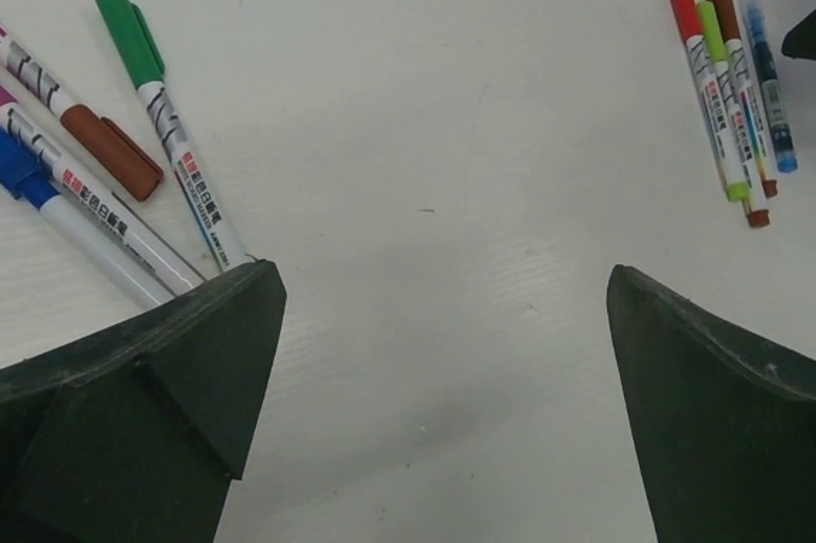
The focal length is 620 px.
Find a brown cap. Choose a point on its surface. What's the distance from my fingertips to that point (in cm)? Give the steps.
Where the fingertips would meet: pixel (442, 277), depth ≈ 14.9 cm
Brown cap: pixel (95, 131), depth ≈ 22.0 cm
Forward = object depth - fingertip depth = 22.0 - 14.9 = 7.1 cm
Right of the fingertips ≈ -12.7 cm
Down from the fingertips ≈ -4.4 cm
Straight-line distance = sqrt(forward^2 + right^2 + down^2) = sqrt(7.1^2 + (-12.7)^2 + (-4.4)^2) = 15.2 cm
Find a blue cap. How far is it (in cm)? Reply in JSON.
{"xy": [3, 158], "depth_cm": 20.7}
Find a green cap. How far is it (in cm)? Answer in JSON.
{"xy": [120, 10], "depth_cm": 23.8}
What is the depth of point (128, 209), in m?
0.217
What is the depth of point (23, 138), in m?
0.212
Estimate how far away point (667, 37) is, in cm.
35.9
